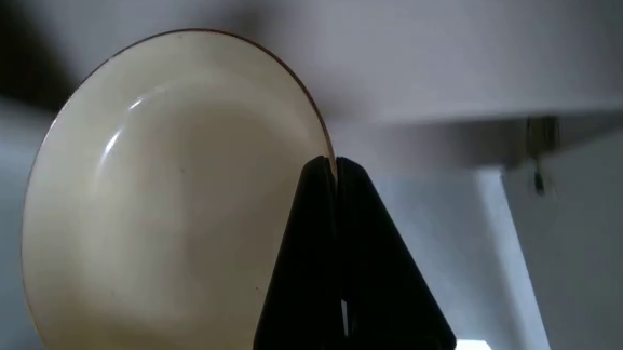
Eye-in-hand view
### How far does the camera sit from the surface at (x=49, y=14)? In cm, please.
31.7 centimeters, roughly.

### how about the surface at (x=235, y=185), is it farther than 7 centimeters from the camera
Yes.

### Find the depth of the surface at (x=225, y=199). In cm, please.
Around 16.4 centimeters.

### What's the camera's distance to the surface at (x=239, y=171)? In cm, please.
The surface at (x=239, y=171) sits about 16.3 centimeters away.

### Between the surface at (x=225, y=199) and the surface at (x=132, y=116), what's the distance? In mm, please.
Roughly 64 millimeters.

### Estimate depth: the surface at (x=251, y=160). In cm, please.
About 16.2 centimeters from the camera.

